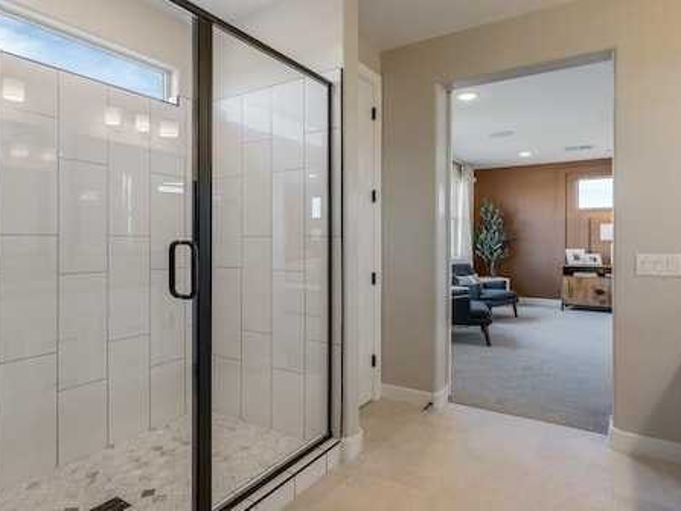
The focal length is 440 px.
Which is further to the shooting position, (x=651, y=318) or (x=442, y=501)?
(x=651, y=318)

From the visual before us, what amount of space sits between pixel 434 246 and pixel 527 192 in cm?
572

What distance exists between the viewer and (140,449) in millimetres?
2420

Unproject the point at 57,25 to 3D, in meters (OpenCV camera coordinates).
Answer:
(-1.37, -1.11, 2.12)

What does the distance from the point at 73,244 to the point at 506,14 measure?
2853 millimetres

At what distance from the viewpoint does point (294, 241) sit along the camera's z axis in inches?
97.2

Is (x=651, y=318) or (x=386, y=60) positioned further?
(x=386, y=60)

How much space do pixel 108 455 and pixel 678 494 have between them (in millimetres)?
2828

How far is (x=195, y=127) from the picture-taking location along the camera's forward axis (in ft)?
5.79

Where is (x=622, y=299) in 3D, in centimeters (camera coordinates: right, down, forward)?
(158, 25, 242)

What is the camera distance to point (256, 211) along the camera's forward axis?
2.47 m

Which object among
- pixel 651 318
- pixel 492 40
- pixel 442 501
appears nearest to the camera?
pixel 442 501

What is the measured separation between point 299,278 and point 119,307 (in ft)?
3.38

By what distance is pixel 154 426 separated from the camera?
2588 millimetres

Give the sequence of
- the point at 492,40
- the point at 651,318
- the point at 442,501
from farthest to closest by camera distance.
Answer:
the point at 492,40 → the point at 651,318 → the point at 442,501

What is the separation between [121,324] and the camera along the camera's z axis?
2.49m

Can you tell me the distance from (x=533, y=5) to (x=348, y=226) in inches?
69.4

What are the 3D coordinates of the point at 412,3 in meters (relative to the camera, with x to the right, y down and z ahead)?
(0.43, -1.51, 2.62)

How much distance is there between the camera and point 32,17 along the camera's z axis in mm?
2035

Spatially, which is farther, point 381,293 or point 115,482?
point 381,293

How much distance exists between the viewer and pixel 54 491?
80.7 inches

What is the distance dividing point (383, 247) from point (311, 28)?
1.56m

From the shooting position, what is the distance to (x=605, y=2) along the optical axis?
2.46 metres
